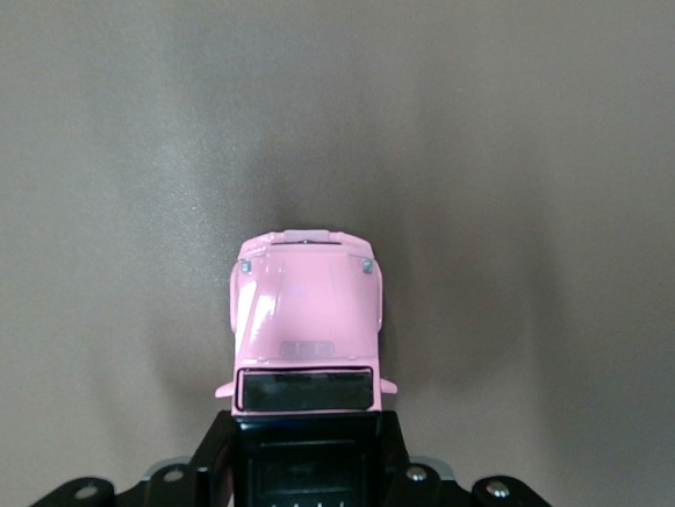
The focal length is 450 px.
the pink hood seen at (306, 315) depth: 13.8 centimetres
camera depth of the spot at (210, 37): 16.5 centimetres
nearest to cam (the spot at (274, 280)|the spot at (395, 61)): the spot at (274, 280)
